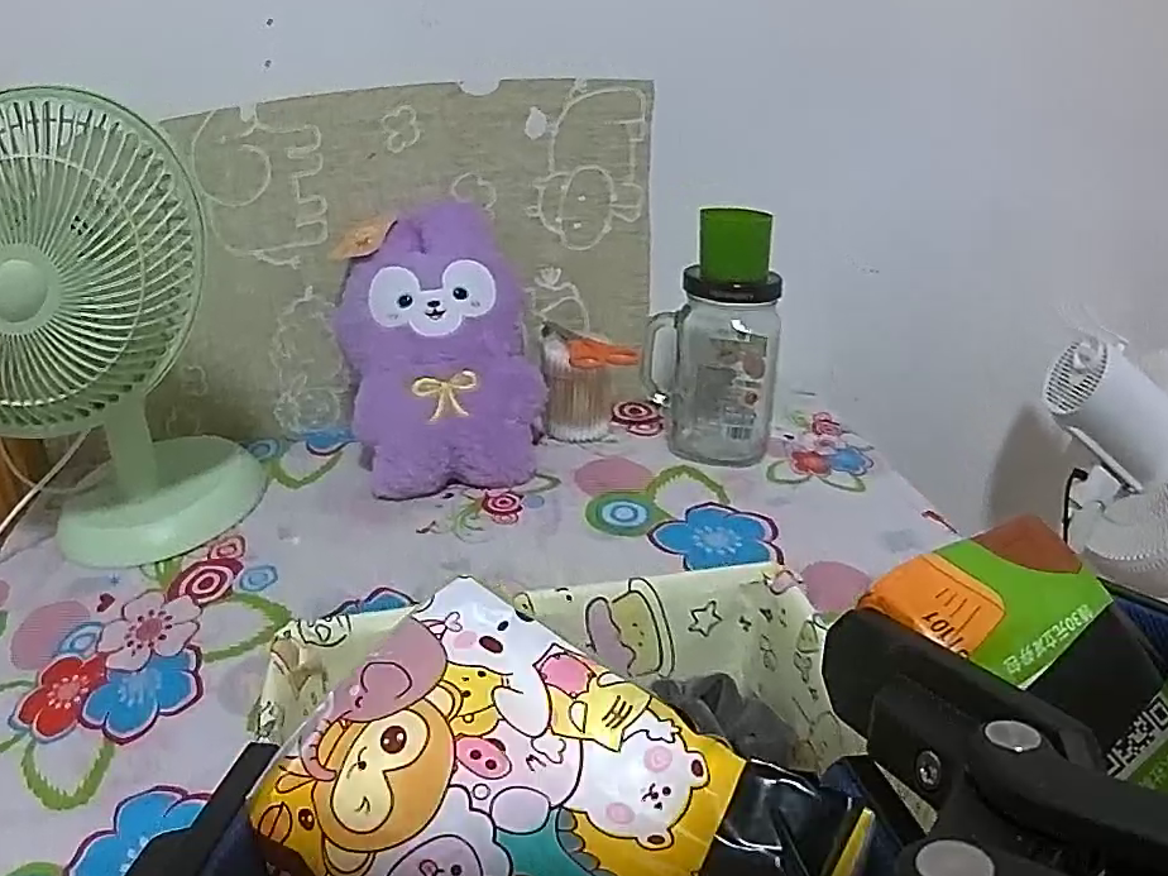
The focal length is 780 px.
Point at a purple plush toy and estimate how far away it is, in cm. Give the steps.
Position in the image: (440, 353)
Endpoints: (346, 366), (524, 336)
Span in the image = √((524 - 346)² + (366 - 336)²) = 181 px
True span ≈ 13.0 cm
Depth = focal length × true span / span in the image = 780 × 13.0 / 181 = 56.0 cm
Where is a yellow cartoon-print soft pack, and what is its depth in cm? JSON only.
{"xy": [532, 826], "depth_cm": 9.1}
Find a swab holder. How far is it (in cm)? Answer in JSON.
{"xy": [577, 397], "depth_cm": 59.0}
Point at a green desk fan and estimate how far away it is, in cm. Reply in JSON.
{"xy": [39, 295], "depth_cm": 33.4}
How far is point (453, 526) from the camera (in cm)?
51.1
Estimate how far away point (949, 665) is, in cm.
9.4
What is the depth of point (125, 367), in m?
0.398
